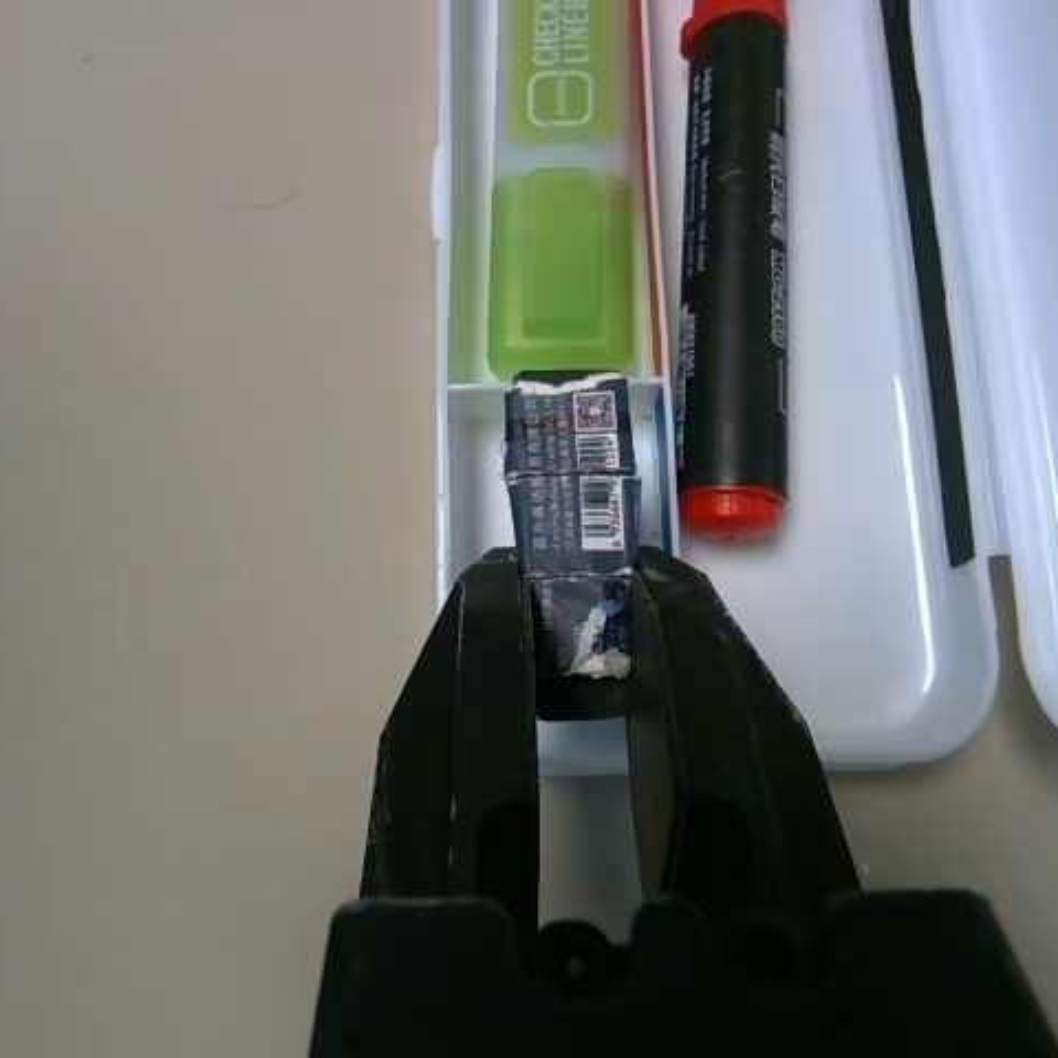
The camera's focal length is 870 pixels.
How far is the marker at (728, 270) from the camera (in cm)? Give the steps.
Physical span ≈ 1.8 cm
Opposite edges: (682, 270), (787, 270)
Span in the image = 787 - 682 = 105 px
Distance from the camera = focal length * physical span / span in the image = 870 * 1.8 / 105 = 14.9 cm
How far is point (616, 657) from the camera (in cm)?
10.8
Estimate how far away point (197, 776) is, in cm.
14.7
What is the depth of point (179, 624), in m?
0.153
